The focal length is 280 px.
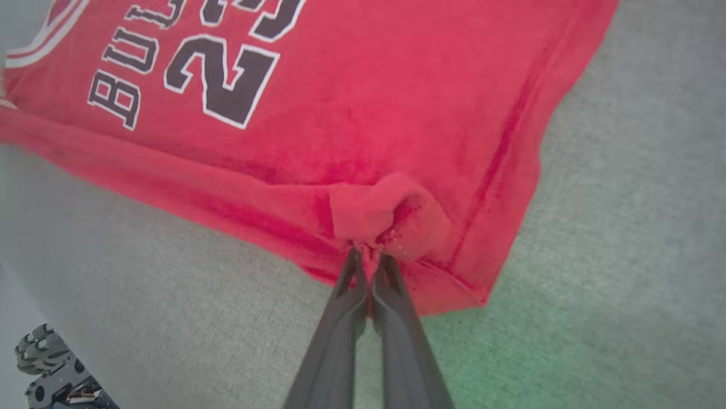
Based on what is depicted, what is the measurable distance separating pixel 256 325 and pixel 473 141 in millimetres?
133

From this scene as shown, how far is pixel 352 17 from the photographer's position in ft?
0.463

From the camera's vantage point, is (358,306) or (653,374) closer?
(358,306)

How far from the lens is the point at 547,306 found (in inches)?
4.21

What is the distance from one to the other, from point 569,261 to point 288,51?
0.164 metres

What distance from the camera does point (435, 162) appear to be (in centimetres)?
11.9

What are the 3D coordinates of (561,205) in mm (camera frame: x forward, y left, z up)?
(113, -82, 0)

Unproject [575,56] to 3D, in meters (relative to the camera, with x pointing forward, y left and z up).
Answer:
(0.113, -0.088, 0.061)

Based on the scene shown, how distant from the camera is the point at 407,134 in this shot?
124 mm

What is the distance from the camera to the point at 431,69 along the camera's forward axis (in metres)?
0.126

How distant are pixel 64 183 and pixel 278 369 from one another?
0.222 metres

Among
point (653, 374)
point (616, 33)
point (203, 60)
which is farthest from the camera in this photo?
point (203, 60)

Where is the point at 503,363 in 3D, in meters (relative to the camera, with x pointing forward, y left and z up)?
(0.107, -0.054, -0.062)

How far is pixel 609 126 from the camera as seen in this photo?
0.117 metres

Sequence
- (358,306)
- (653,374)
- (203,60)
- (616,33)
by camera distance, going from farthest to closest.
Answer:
(203,60), (616,33), (653,374), (358,306)

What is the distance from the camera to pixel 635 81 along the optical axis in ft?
0.392

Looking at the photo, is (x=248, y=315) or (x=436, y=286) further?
(x=248, y=315)

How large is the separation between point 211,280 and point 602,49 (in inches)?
8.89

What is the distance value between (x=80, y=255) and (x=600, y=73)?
32.5 centimetres

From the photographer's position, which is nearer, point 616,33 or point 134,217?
point 616,33

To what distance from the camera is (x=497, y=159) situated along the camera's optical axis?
113mm

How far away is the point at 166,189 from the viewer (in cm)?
15.9

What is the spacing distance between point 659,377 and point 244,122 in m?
0.208
